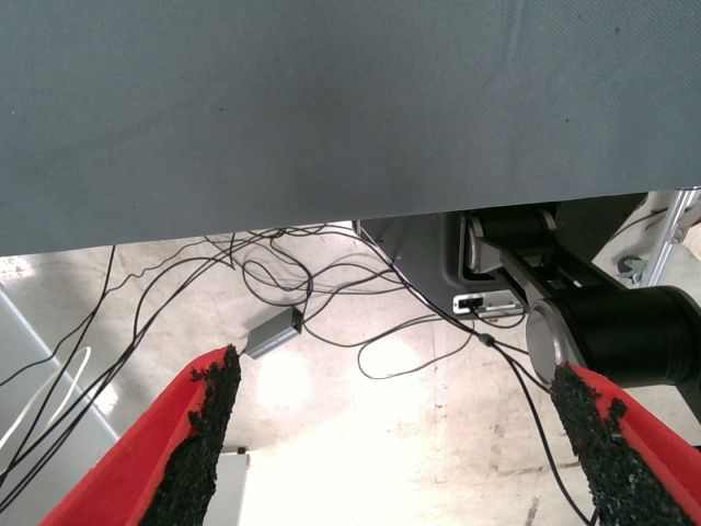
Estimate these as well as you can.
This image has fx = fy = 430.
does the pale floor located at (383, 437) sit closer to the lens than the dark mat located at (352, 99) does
nope
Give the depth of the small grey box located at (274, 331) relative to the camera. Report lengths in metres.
1.443
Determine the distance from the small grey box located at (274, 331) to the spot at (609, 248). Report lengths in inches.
44.5
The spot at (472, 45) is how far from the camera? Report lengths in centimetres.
17.7
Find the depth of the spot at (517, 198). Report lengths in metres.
0.222
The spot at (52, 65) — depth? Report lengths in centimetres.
17.2
